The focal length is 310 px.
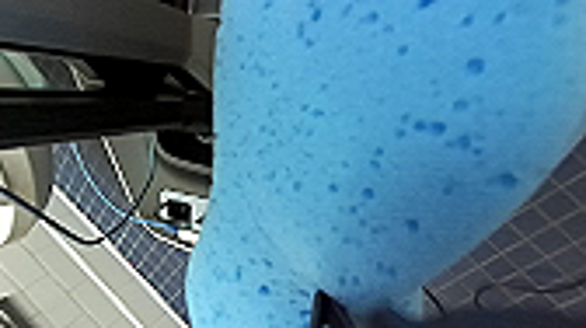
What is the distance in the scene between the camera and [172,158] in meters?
0.39

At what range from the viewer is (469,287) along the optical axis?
618 mm

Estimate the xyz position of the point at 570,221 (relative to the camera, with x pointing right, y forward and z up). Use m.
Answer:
(0.484, 0.511, -0.093)

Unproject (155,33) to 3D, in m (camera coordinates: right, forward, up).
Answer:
(-0.072, 0.168, 0.074)

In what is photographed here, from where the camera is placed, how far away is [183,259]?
3.122 feet

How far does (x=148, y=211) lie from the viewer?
18.26 inches

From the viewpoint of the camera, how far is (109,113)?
0.539 feet

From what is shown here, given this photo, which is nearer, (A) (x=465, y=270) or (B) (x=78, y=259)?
(A) (x=465, y=270)

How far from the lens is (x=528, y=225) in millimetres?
539

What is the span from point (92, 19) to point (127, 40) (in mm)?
21

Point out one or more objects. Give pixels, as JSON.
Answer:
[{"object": "soft bright blue sponge", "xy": [385, 148]}]

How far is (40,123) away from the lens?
0.13 metres

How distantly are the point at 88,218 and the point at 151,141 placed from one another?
2.864 ft

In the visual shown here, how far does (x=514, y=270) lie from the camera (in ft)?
1.88

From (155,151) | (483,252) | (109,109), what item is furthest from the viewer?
(483,252)

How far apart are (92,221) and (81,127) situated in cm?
112.7

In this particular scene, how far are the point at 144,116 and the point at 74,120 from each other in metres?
0.04

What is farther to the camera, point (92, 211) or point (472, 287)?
point (92, 211)
